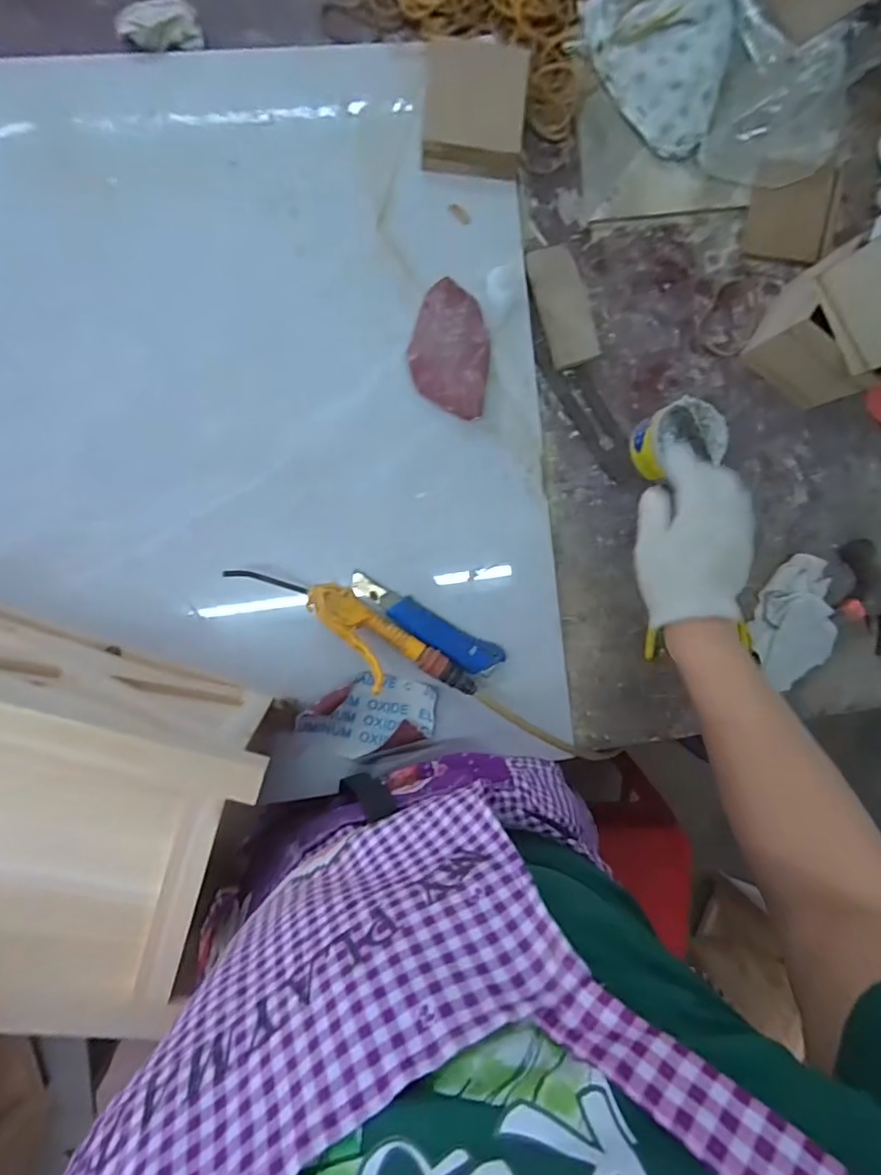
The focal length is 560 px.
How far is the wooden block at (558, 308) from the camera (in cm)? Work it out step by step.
Edges: (546, 246), (581, 364)
True span parallel to the image plane: about 12.9 cm
Span in the image = sqrt((581 - 546)^2 + (364 - 246)^2) = 123 px
Depth = focal length * true span / span in the image = 560 * 12.9 / 123 = 58.7 cm
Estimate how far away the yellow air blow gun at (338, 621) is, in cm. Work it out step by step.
Edges: (223, 572), (475, 691)
True span parallel to the image plane: about 27.2 cm
Span in the image = sqrt((475 - 223)^2 + (691 - 572)^2) = 279 px
Depth = focal length * true span / span in the image = 560 * 27.2 / 279 = 54.6 cm
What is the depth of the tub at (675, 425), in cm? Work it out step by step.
Edges: (630, 453), (726, 422)
True span parallel to the image plane: about 10.6 cm
Span in the image = sqrt((726 - 630)^2 + (453 - 422)^2) = 101 px
Depth = focal length * true span / span in the image = 560 * 10.6 / 101 = 58.8 cm
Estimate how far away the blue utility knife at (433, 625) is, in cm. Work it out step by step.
Edges: (350, 584), (498, 666)
True span parallel to the image plane: about 17.5 cm
Span in the image = sqrt((498 - 350)^2 + (666 - 584)^2) = 169 px
Depth = focal length * true span / span in the image = 560 * 17.5 / 169 = 58.0 cm
